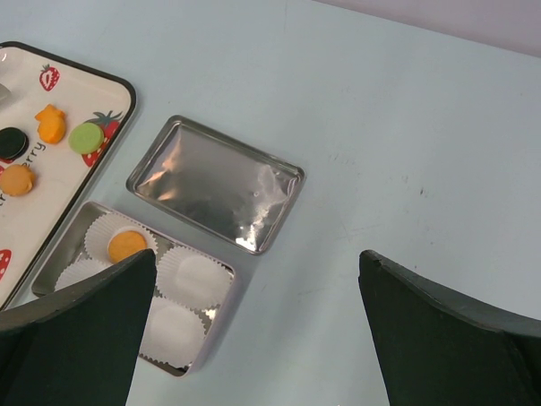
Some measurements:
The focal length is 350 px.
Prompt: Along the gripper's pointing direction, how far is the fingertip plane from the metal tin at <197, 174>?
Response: 9.1 inches in the pointing direction.

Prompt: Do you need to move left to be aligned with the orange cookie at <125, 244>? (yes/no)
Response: Yes.

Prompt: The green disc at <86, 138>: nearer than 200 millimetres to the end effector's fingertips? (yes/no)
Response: No.

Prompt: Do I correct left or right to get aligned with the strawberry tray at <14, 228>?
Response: The strawberry tray at <14, 228>? left.

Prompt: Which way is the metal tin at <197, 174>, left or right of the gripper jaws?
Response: From what I can see, left.

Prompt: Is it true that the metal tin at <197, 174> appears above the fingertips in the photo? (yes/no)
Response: Yes.

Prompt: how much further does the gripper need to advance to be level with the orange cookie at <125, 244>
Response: Roughly 5.8 inches ahead of the tips.

